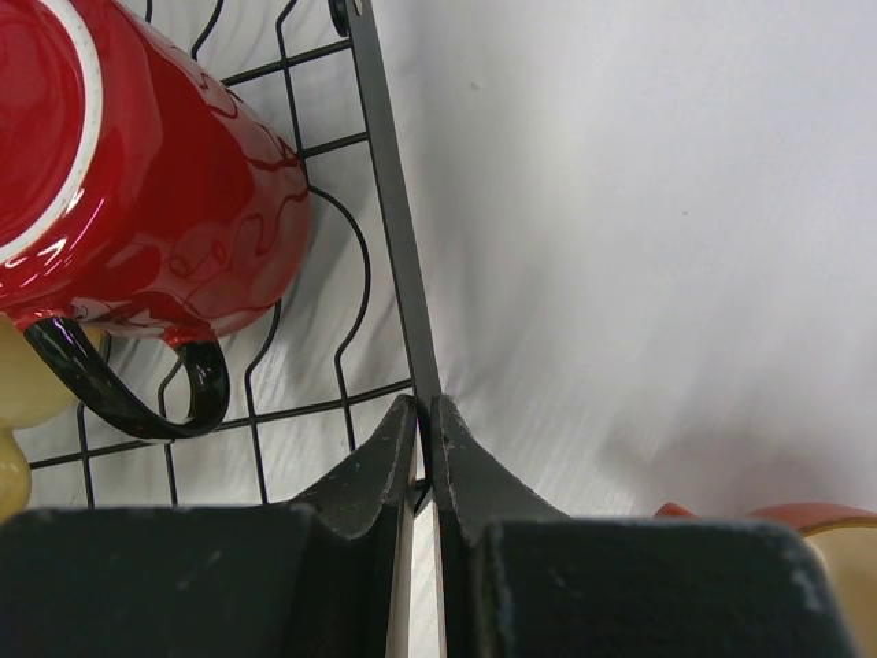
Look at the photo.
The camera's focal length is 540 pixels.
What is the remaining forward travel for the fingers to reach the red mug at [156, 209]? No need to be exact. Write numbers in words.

Two centimetres.

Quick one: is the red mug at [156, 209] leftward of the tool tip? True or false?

True.

